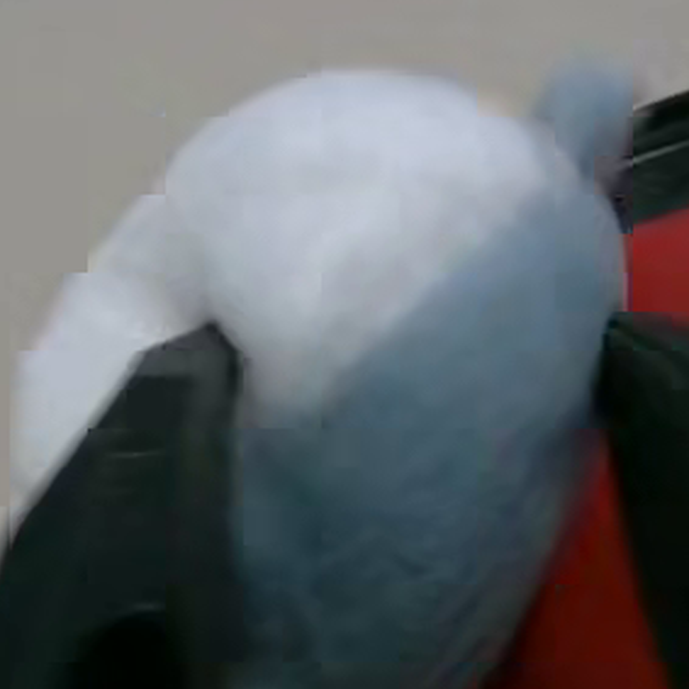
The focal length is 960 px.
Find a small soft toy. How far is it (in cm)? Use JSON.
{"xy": [405, 247], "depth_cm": 8.6}
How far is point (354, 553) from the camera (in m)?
0.087
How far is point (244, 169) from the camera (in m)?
0.097
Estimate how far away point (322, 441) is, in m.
0.085
